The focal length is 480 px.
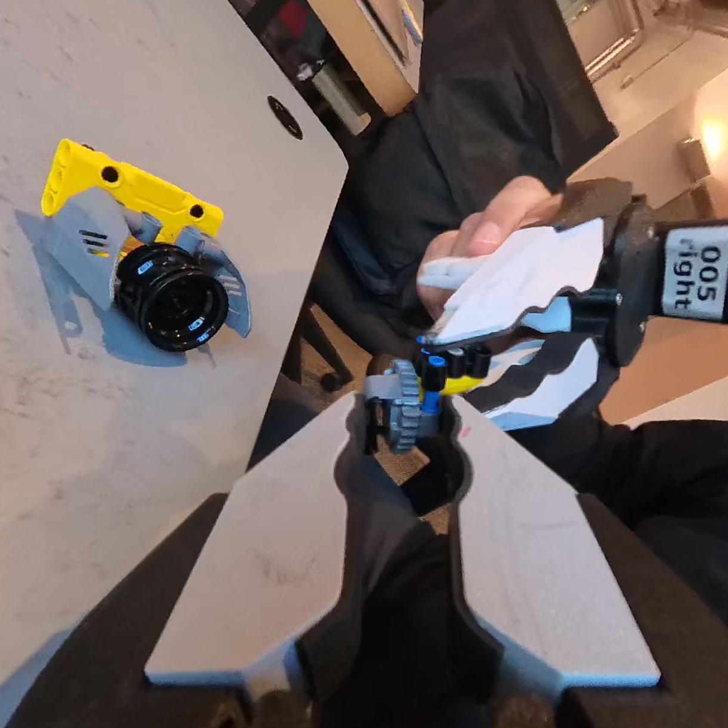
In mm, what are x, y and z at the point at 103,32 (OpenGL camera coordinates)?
(-120, 152, -276)

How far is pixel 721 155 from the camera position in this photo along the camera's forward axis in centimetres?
442.6

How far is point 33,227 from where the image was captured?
0.580 ft

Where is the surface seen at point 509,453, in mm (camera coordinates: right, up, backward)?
(33, -21, -100)

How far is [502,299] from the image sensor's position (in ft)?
0.50

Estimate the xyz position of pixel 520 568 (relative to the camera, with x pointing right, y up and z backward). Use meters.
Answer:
(0.026, -0.034, -0.071)

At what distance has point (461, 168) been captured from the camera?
2.953 feet

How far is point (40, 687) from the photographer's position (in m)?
0.06

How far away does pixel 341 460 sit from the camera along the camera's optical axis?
10.2 centimetres

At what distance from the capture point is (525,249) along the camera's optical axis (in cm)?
16.2

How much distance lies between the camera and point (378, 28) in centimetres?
46.3

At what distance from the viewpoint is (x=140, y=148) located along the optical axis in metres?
0.25
